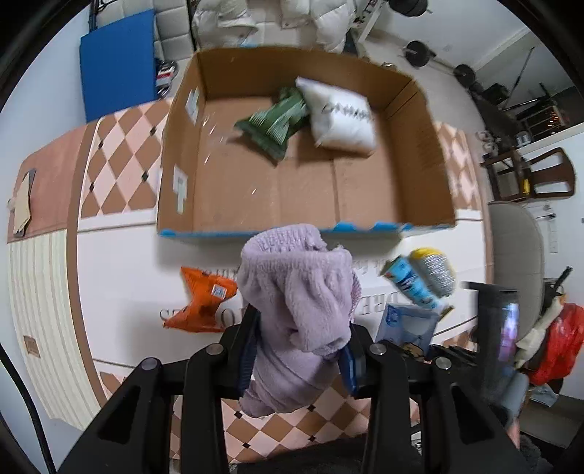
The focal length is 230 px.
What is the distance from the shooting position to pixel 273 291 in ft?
0.280

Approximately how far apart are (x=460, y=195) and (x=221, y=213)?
0.457 metres

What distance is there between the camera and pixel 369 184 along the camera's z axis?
31.6cm

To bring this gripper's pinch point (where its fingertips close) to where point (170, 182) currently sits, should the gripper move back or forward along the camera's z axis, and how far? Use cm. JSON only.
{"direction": "forward", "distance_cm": 6.1}

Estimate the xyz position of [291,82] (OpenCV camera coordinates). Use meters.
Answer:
(-0.003, -0.245, 0.267)

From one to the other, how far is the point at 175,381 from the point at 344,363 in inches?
2.55

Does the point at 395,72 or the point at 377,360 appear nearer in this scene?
the point at 377,360

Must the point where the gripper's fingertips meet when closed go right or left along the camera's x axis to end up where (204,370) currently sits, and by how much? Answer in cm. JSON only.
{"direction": "left", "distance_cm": 2.9}

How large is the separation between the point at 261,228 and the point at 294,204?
54 mm

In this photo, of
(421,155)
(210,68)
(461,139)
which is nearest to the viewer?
(210,68)

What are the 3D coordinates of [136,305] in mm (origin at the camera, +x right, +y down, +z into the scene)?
(-223, 82, 254)

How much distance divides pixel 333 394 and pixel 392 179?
0.356 m

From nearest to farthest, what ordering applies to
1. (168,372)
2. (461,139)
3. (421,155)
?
(168,372) < (421,155) < (461,139)

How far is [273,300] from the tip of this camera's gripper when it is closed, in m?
0.047

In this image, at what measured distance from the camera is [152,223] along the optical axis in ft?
0.870

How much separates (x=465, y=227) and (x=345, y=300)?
0.442m

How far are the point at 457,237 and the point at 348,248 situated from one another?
253mm

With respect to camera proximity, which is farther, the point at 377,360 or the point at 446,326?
the point at 446,326

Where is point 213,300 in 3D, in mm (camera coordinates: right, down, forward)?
(-91, 60, 238)

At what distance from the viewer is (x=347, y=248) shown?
31.1cm

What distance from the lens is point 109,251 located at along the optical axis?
25.0 cm

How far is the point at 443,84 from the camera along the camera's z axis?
133.7 centimetres

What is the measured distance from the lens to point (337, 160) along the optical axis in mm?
309

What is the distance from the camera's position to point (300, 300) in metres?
0.079

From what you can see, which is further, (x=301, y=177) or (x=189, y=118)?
(x=301, y=177)

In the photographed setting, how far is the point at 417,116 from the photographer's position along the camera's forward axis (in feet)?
0.838

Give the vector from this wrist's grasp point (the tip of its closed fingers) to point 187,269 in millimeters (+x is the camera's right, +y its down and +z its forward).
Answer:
(-131, -8, 124)
